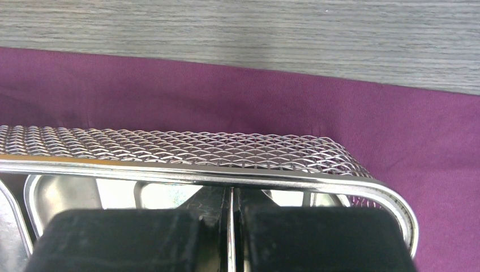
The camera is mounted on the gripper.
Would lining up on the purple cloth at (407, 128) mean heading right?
yep

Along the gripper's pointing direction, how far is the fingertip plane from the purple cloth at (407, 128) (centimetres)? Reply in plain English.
For the fingertips to be even with the purple cloth at (407, 128), the arm must advance 1.4 centimetres.

